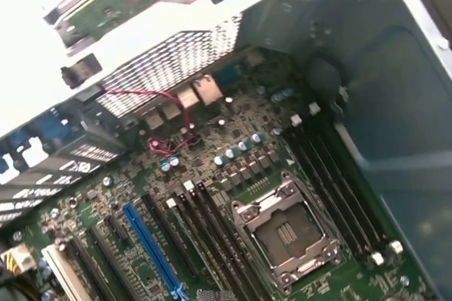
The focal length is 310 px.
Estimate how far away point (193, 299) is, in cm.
29.3
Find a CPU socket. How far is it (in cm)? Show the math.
Position in the image: (290, 241)
Edges: (262, 196), (310, 272)
Apparent span = √((310 - 262)² + (272 - 196)²) = 90 px
Real span ≈ 8.5 cm
Distance from the camera = focal length × real span / apparent span = 310 × 8.5 / 90 = 29.3 cm
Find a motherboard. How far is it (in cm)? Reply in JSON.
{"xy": [245, 199], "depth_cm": 29.4}
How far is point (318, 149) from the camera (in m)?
0.293
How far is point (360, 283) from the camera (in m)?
0.294
